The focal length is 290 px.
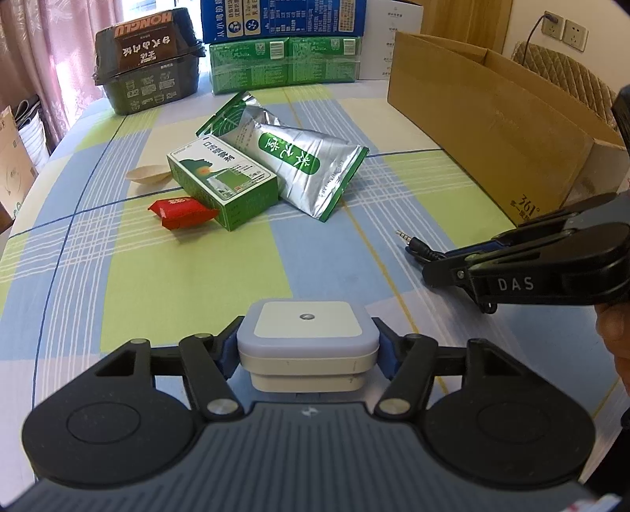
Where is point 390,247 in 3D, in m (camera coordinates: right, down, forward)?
(0.065, -0.004, 0.230)

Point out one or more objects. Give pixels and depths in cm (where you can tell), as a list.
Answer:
- black food box [147, 59]: 34.0 cm
- red sachet [181, 212]: 21.5 cm
- blue carton [284, 17]: 36.3 cm
- green medicine box [222, 179]: 23.6 cm
- wall socket [575, 34]
- small beige dish [147, 175]: 26.5 cm

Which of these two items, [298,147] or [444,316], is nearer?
[444,316]

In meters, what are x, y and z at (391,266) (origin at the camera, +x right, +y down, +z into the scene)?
(0.062, 0.011, 0.217)

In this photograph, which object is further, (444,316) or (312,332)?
(444,316)

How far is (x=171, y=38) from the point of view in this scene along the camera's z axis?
0.34 metres

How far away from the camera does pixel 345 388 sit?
121mm

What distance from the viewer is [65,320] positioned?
6.77 inches

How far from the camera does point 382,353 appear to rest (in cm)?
11.8

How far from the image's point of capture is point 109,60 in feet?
1.01

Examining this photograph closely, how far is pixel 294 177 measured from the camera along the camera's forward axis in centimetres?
25.4

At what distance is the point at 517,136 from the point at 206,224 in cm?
30.2

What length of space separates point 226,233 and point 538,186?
0.942ft

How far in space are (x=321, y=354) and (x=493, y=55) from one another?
1.864 ft

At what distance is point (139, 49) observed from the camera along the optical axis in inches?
12.73

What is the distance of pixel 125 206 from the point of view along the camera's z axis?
0.844 ft

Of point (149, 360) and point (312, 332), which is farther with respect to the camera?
point (312, 332)

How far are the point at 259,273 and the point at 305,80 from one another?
1.326ft
